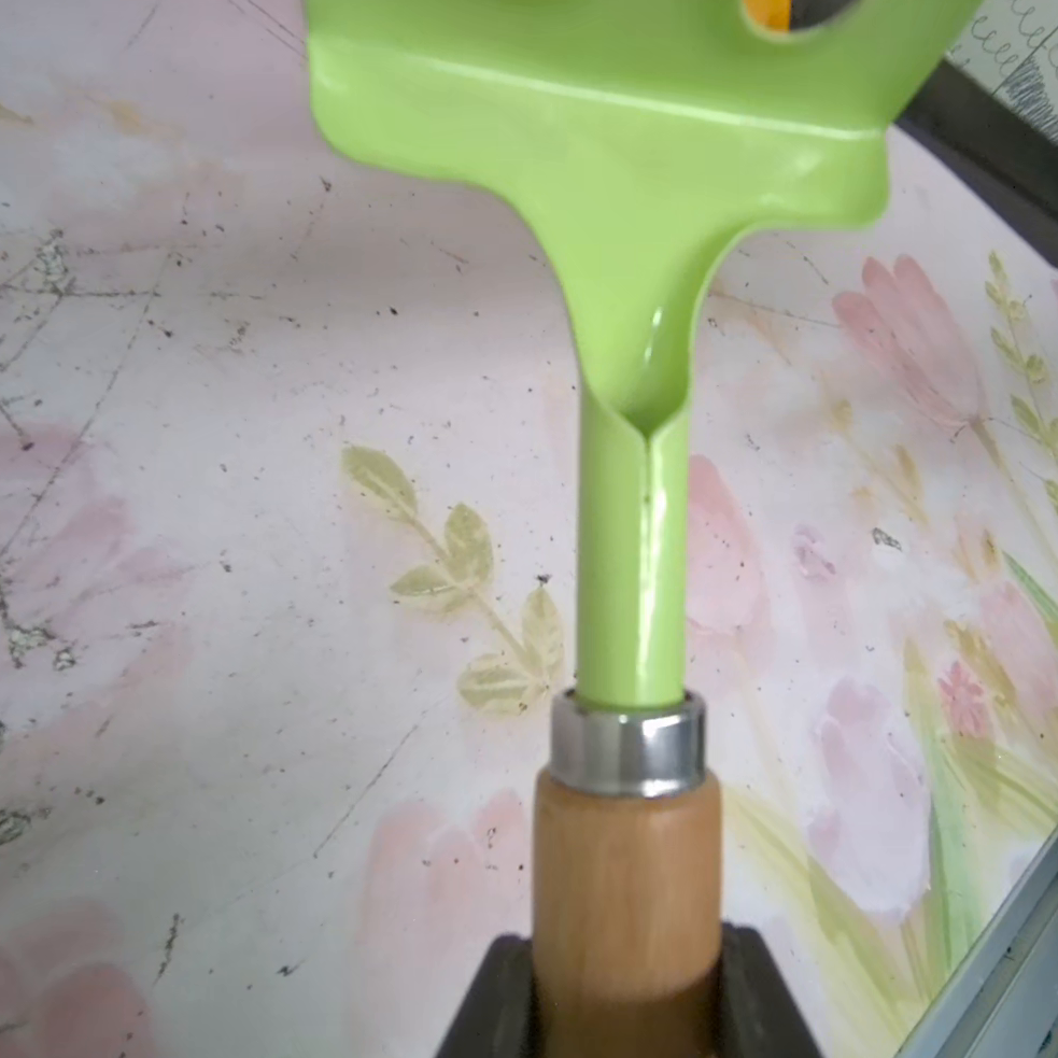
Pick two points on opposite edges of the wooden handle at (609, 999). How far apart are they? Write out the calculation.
Physical size ≈ 1.7 cm
Edges: (539, 999), (715, 1001)
Size in the image = √((715 - 539)² + (1001 - 999)²) = 176 px
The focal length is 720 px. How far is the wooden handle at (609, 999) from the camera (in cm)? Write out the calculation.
Distance from the camera = focal length · physical size / size in the image = 720 · 1.7 / 176 = 7.0 cm
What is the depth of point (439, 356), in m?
0.231
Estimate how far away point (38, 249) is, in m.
0.182
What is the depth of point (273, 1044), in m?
0.153
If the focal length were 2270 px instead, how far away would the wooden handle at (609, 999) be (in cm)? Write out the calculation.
Distance from the camera = focal length · physical size / size in the image = 2270 · 1.7 / 176 = 21.9 cm
